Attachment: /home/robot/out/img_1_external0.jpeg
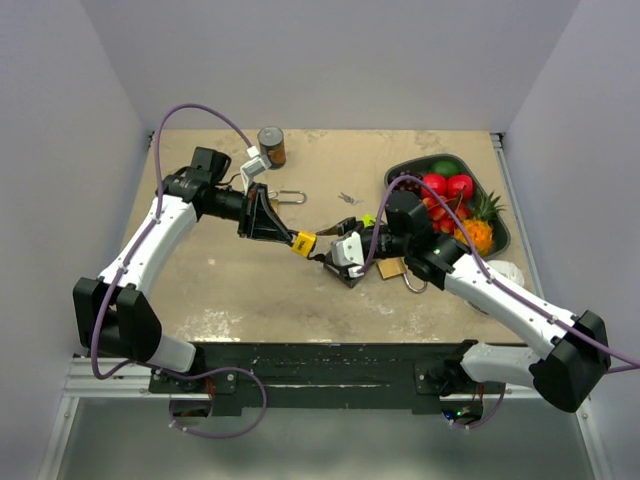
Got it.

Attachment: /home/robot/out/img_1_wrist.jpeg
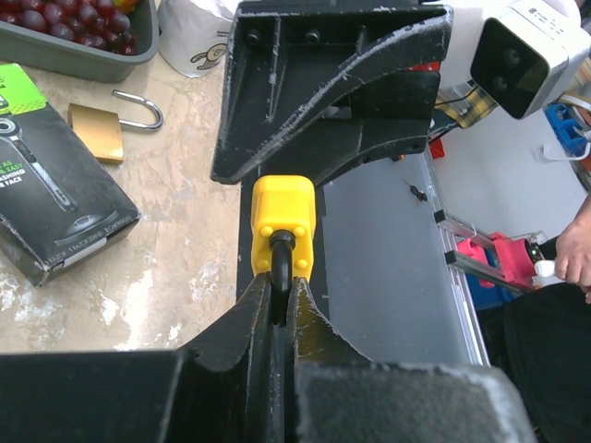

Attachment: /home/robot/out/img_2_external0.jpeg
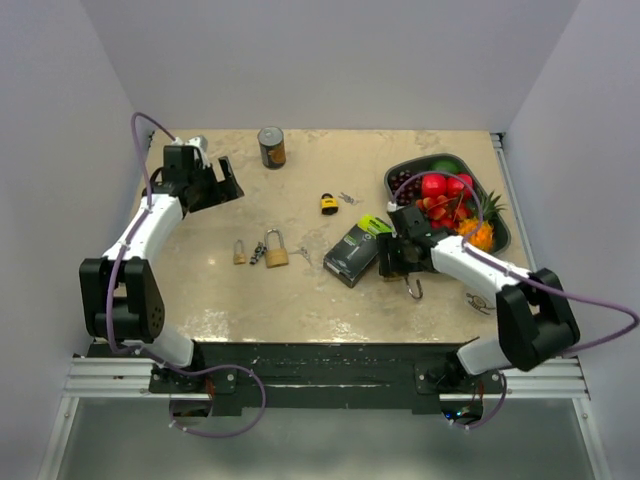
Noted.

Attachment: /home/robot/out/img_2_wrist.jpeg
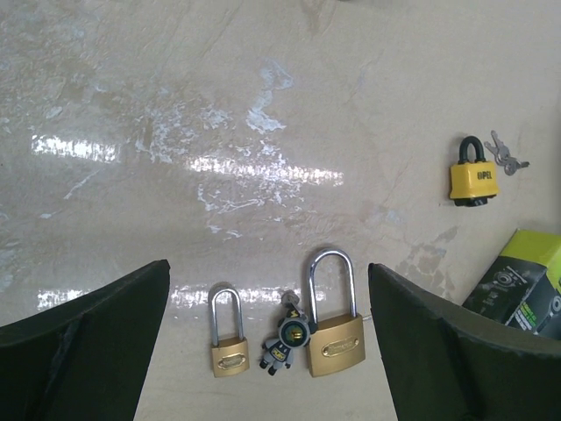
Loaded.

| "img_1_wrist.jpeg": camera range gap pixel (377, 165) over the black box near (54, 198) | 50.7 centimetres. |
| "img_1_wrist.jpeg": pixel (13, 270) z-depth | 31.1 centimetres. |
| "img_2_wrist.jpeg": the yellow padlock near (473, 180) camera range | 33.2 centimetres. |
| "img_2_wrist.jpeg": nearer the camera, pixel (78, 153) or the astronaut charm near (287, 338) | Pixel (78, 153). |
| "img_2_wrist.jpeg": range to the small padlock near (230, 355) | 27.6 centimetres. |
